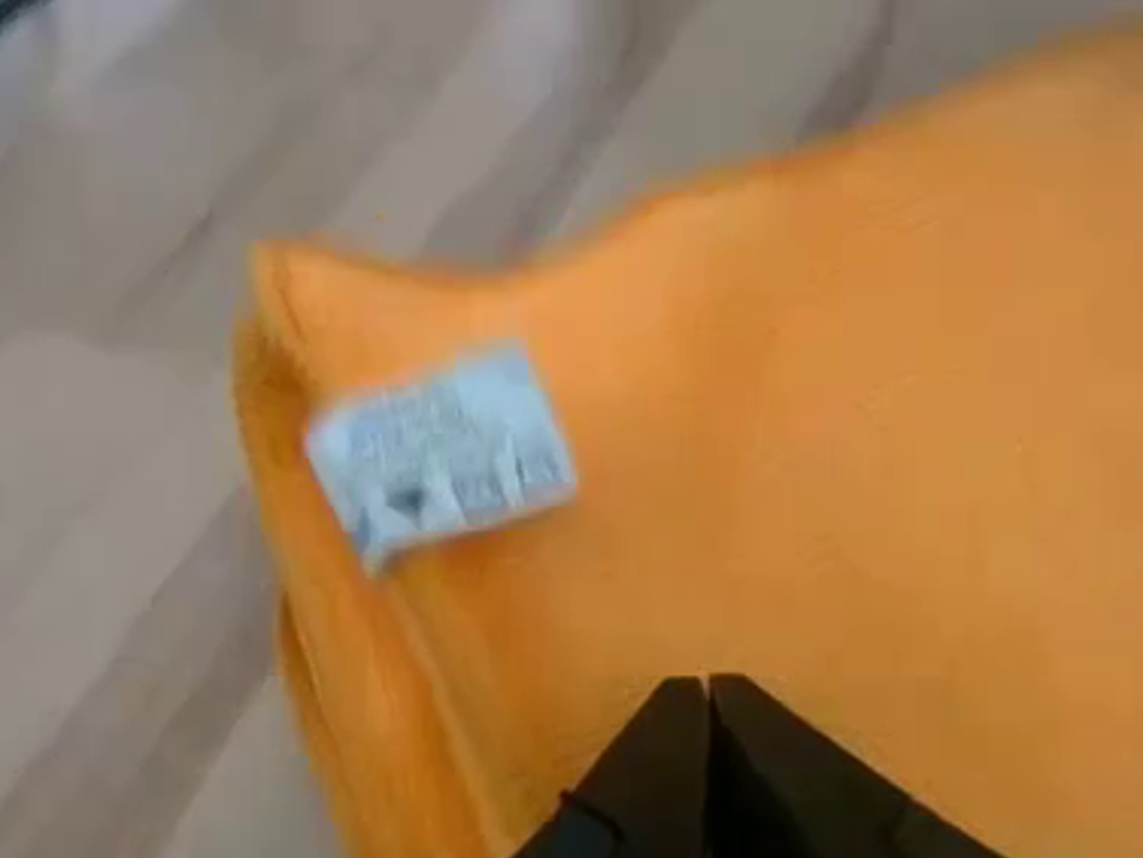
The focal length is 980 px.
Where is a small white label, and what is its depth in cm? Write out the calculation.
Location: (438, 456)
Edge pixels: (324, 498), (555, 413)
Apparent span = √((555 - 324)² + (498 - 413)²) = 246 px
Real span ≈ 3.0 cm
Depth = focal length × real span / apparent span = 980 × 3.0 / 246 = 12.0 cm
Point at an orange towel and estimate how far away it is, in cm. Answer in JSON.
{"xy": [998, 480], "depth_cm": 13.5}
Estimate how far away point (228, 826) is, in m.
0.129
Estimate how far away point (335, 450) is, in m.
0.122
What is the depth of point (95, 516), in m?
0.162
